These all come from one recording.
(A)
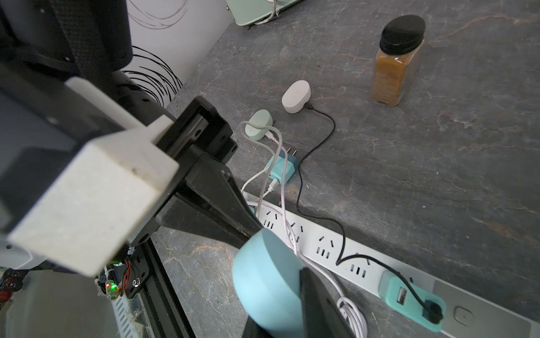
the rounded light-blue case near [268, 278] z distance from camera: 68mm
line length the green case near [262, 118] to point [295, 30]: 290mm
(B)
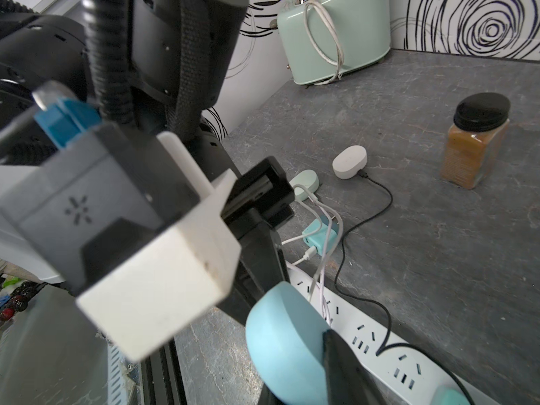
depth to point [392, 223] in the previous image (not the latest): 280mm
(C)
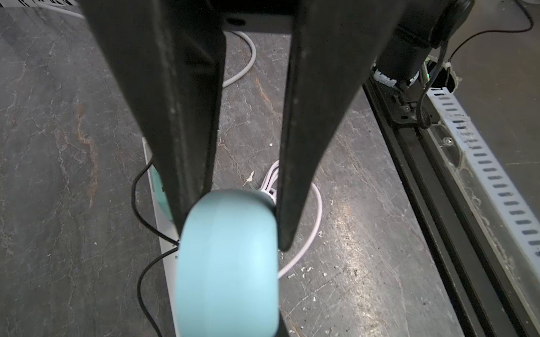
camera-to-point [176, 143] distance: 67mm
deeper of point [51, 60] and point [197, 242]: point [51, 60]
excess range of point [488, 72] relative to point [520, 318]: 187mm
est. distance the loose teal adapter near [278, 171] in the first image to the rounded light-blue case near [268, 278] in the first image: 259mm
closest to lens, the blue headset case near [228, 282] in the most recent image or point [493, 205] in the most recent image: the blue headset case near [228, 282] in the most recent image
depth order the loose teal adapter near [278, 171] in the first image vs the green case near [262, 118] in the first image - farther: the green case
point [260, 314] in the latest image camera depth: 67mm
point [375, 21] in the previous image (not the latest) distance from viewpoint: 530mm
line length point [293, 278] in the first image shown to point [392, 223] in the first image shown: 274mm
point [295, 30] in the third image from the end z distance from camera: 507mm
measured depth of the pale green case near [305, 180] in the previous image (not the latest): 403mm
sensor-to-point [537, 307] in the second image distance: 248mm
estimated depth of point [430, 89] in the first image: 315mm
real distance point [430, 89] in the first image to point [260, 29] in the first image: 456mm
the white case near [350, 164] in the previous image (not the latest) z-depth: 426mm
